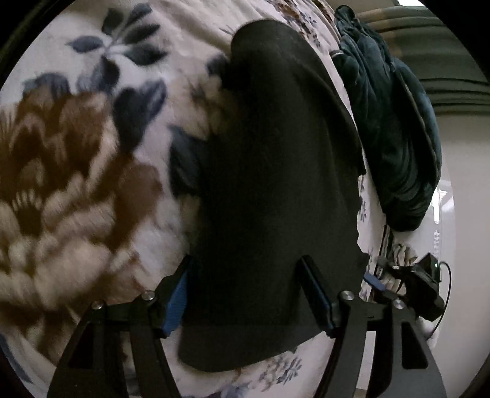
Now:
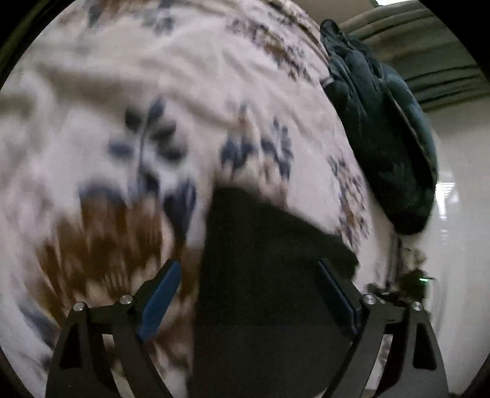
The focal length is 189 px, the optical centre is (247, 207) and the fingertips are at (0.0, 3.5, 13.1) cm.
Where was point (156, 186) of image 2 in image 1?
[114, 79]
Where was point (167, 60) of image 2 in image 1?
out of view
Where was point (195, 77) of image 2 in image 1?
[194, 0]
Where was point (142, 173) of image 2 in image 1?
[102, 68]
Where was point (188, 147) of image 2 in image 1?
[168, 48]
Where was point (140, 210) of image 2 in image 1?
[85, 100]
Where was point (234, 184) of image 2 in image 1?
[221, 97]
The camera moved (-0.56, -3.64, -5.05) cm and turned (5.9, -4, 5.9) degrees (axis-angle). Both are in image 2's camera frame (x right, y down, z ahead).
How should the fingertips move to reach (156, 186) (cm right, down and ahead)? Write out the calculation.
Same point in image 1: (114, 79)
Lens distortion: too large to triangulate
Depth by eye: about 12.1 cm
Right of the camera: about -6.4 cm
Down from the camera: about -1.5 cm
From the fingertips = (right, down, depth) - fingertips = (-6.4, -1.5, 12.1) - (0.0, 3.5, 13.1) = (-6.4, -5.0, -1.0) cm
Between the fingers? no
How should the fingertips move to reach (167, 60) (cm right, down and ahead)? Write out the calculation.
Same point in image 1: out of view, so can't triangulate
Depth by eye: about 12.8 cm
Right of the camera: about -7.7 cm
Down from the camera: about -14.3 cm
From the fingertips = (right, down, depth) - fingertips = (-7.7, -14.3, 12.8) - (0.0, 3.5, 13.1) = (-7.7, -17.8, -0.3) cm
Between the fingers? no
